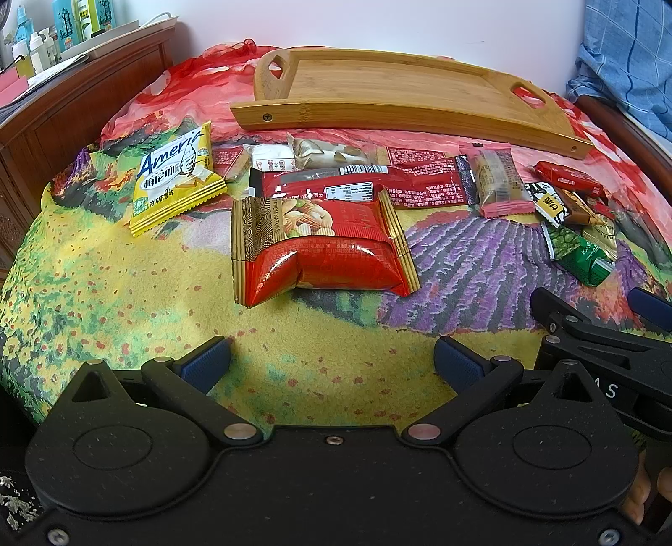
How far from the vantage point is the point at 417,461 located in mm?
51

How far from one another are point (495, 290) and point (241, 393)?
0.487 ft

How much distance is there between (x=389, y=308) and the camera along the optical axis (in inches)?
6.31

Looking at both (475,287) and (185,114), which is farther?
(185,114)

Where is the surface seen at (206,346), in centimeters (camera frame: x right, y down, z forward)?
(-5.3, 3.4, 11.9)

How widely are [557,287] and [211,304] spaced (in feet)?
0.690

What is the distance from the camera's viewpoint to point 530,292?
163mm

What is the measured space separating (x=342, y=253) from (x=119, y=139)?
13.20 inches

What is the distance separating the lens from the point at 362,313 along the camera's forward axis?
0.517ft

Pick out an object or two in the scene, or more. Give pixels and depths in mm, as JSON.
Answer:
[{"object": "flat dark-red packet", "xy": [336, 185], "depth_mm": 182}, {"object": "patterned cloth", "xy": [126, 294], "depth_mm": 159}]

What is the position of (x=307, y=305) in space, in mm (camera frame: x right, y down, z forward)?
(-13, 21, 158)

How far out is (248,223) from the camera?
14.6 centimetres

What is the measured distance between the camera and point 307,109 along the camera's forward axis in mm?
238

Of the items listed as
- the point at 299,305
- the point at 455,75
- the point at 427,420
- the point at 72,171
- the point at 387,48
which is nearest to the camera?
the point at 427,420

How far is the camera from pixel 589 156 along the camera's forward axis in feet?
0.868

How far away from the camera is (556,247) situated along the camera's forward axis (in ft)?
0.567

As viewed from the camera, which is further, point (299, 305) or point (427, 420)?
point (299, 305)

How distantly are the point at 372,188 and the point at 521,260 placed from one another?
106 mm
